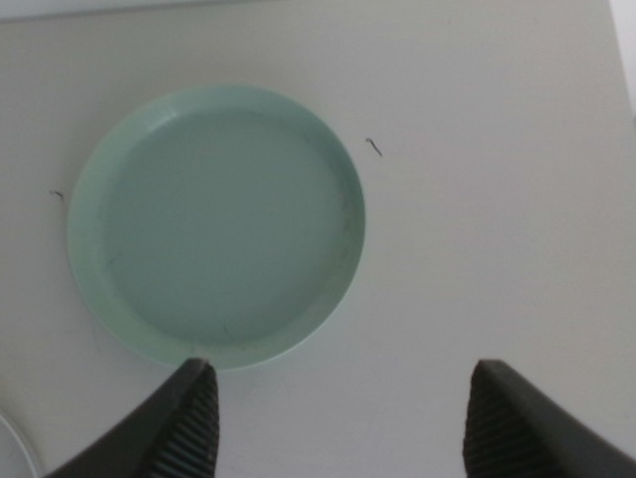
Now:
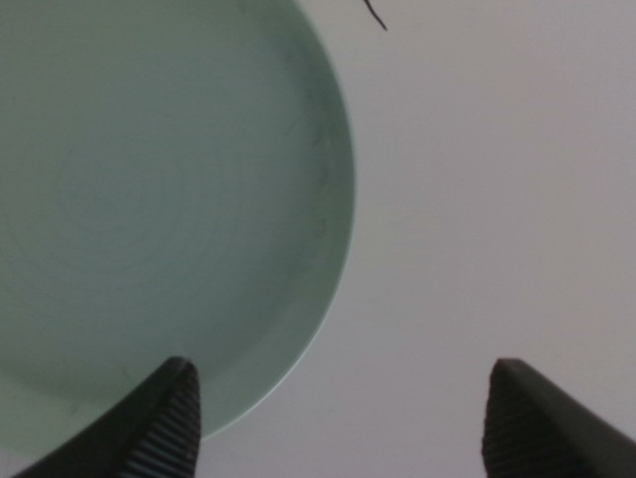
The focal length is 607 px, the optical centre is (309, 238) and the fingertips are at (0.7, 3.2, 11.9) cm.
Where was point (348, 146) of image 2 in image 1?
[361, 211]
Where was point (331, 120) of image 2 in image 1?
[352, 197]
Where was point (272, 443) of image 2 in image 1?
[308, 374]
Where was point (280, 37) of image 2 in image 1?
[326, 155]
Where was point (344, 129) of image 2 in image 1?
[361, 201]
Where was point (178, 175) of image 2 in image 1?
[264, 222]
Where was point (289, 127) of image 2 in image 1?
[329, 200]
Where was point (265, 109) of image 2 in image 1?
[316, 190]
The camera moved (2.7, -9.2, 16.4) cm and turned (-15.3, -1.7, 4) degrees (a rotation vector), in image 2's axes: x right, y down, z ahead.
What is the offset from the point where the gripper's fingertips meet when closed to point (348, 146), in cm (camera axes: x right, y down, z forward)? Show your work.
In image 1: (361, 211)
Lens distortion: small
Corrected for the turn = (361, 211) rotated by (15.3, 1.7, -4) degrees = (374, 38)
Shift in y = 38 - 146 = -108 px
Pixels from centre = 38 - 238 = -200 px
Depth = (focal length * move down - pixels from centre * move ahead) / shift = (607 * (-9.2) - (-200) * 16.4) / (-108) = (-5584.4 - (-3280)) / (-108) = -2304.4 / (-108) = 21.3 cm
Right of the camera = (x - centre x) * depth / focal length = (348 - 309) * 21.3 / 607 = 1.4 cm
Down from the camera = (y - centre y) * depth / focal length = (146 - 238) * 21.3 / 607 = -3.2 cm
Offset = (right, down, depth) - fingertips = (1.4, -3.2, 21.3) - (0.7, 3.2, 11.9) = (0.7, -6.4, 9.4) cm
Between the fingers? no
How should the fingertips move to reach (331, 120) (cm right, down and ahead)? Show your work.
In image 1: (352, 197)
Lens distortion: small
Corrected for the turn = (352, 197) rotated by (15.3, 1.7, -4) degrees = (364, 23)
Shift in y = 23 - 120 = -97 px
Pixels from centre = 23 - 238 = -215 px
Depth = (focal length * move down - pixels from centre * move ahead) / shift = (607 * (-9.2) - (-215) * 16.4) / (-97) = (-5584.4 - (-3526)) / (-97) = -2058.4 / (-97) = 21.2 cm
Right of the camera = (x - centre x) * depth / focal length = (331 - 309) * 21.2 / 607 = 0.8 cm
Down from the camera = (y - centre y) * depth / focal length = (120 - 238) * 21.2 / 607 = -4.1 cm
Offset = (right, down, depth) - fingertips = (0.8, -4.1, 21.2) - (0.7, 3.2, 11.9) = (0.1, -7.3, 9.3) cm
Between the fingers? no
